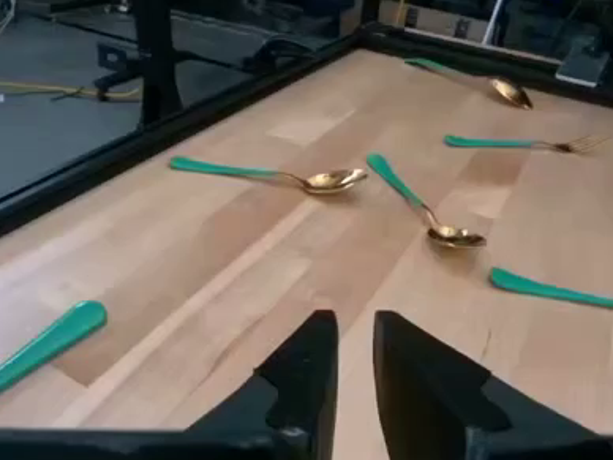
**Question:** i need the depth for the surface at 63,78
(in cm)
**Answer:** roughly 292.5 centimeters

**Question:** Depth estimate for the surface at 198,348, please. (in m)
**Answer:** roughly 0.282 meters

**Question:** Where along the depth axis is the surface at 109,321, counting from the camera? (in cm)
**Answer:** roughly 29.3 centimeters

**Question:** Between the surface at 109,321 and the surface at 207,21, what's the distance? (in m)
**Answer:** roughly 4.141 meters

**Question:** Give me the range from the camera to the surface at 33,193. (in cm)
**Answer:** roughly 36.9 centimeters

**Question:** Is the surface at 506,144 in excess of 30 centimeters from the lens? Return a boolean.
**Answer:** true

